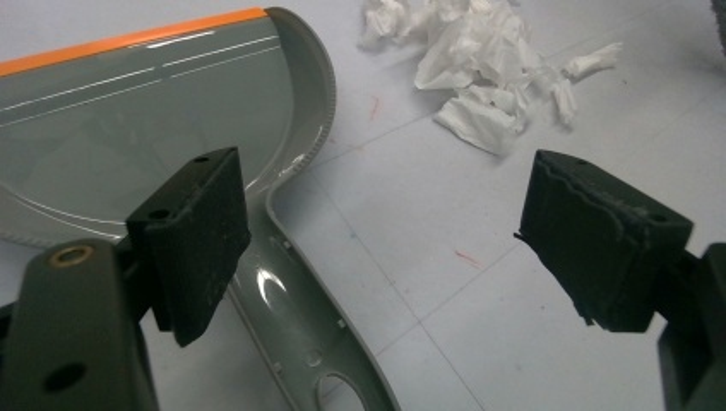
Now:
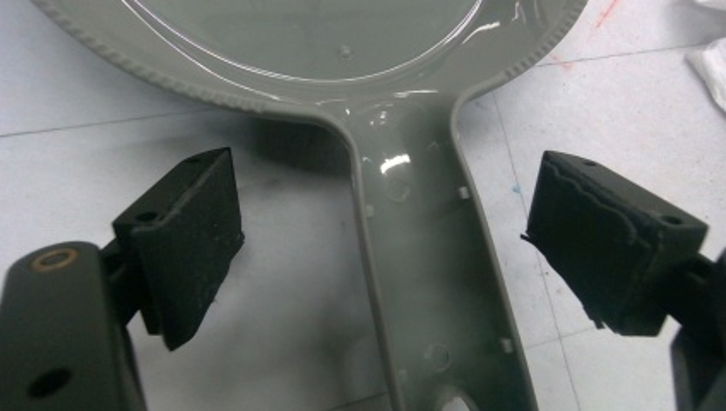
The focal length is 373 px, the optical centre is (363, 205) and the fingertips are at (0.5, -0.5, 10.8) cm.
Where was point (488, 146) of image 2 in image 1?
[324, 213]
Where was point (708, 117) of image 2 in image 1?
[461, 148]
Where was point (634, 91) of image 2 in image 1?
[409, 148]
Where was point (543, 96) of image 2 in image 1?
[351, 171]
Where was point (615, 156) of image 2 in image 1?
[412, 191]
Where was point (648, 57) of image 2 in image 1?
[410, 126]
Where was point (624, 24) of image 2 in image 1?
[388, 113]
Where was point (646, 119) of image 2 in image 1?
[423, 161]
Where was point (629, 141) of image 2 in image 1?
[417, 179]
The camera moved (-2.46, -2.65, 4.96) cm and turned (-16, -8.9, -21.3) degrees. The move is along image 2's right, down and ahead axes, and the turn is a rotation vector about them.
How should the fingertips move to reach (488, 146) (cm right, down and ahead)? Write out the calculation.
Same point in image 1: (324, 213)
Lens distortion: small
Corrected for the turn = (324, 213) rotated by (16, 8.9, 21.3) degrees = (400, 105)
Parallax in x = 400 - 488 = -88 px
Pixels from centre = 400 - 363 = 37 px
Depth = (focal length · move right - pixels from centre · move ahead) / parallax = (373 · (-2.46) - 37 · 4.96) / (-88) = (-917.58 - 183.52) / (-88) = -1101.1 / (-88) = 12.5 cm
Right of the camera = (x - centre x) · depth / focal length = (488 - 363) · 12.5 / 373 = 4.2 cm
Down from the camera = (y - centre y) · depth / focal length = (146 - 205) · 12.5 / 373 = -2.0 cm
Offset = (right, down, depth) - fingertips = (4.2, -2.0, 12.5) - (0.5, -0.5, 10.8) = (3.7, -1.5, 1.7) cm
Would closing now pinch that exact spot? no
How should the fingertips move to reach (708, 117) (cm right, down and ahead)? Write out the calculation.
Same point in image 1: (461, 148)
Lens distortion: small
Corrected for the turn = (461, 148) rotated by (16, 8.9, 21.3) degrees = (572, 87)
Parallax in x = 572 - 708 = -136 px
Pixels from centre = 572 - 363 = 209 px
Depth = (focal length · move right - pixels from centre · move ahead) / parallax = (373 · (-2.46) - 209 · 4.96) / (-136) = (-917.58 - 1036.64) / (-136) = -1954.22 / (-136) = 14.4 cm
Right of the camera = (x - centre x) · depth / focal length = (708 - 363) · 14.4 / 373 = 13.3 cm
Down from the camera = (y - centre y) · depth / focal length = (117 - 205) · 14.4 / 373 = -3.4 cm
Offset = (right, down, depth) - fingertips = (13.3, -3.4, 14.4) - (0.5, -0.5, 10.8) = (12.8, -2.9, 3.6) cm
Would closing now pinch that exact spot? no
